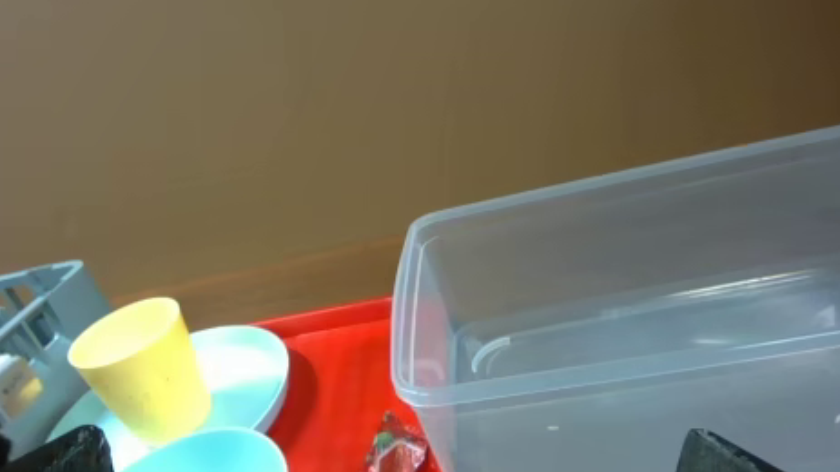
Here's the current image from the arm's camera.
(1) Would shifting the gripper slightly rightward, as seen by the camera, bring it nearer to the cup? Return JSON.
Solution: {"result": "no"}
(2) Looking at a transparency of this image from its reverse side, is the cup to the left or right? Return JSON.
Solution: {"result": "right"}
